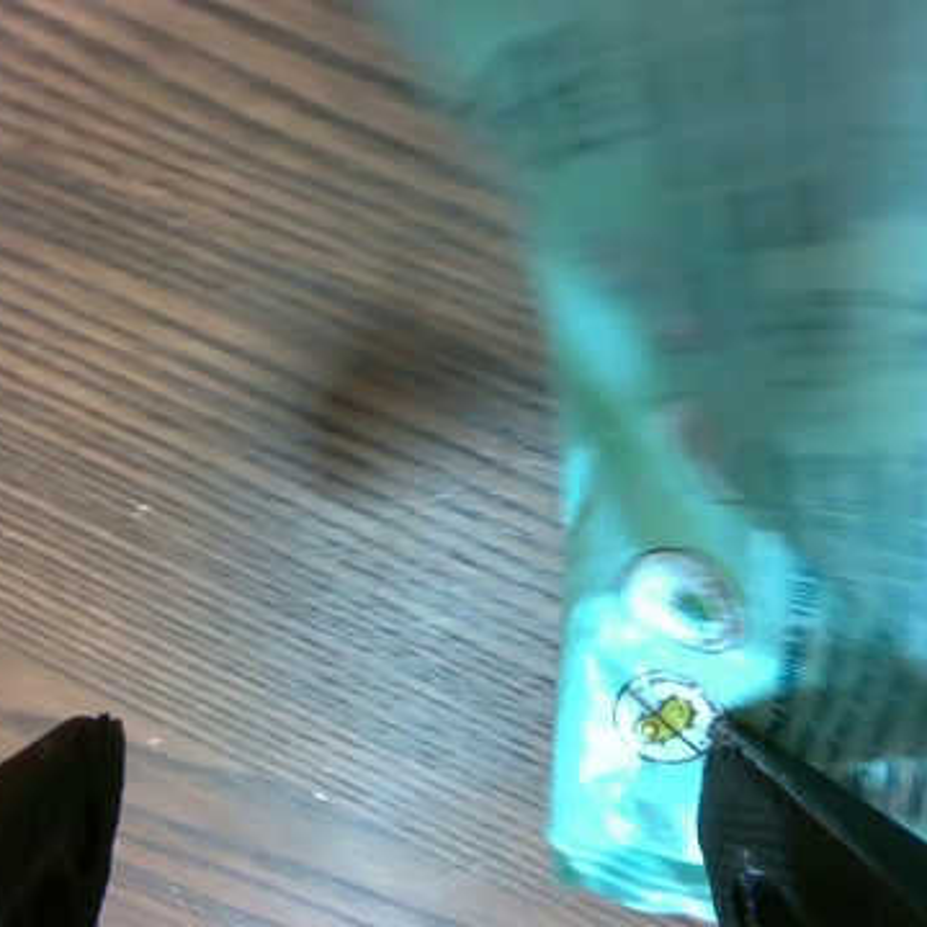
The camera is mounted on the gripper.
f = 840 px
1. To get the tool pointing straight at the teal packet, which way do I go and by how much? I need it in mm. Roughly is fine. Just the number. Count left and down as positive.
(-46, -60)
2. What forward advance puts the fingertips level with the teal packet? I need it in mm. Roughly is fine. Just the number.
13
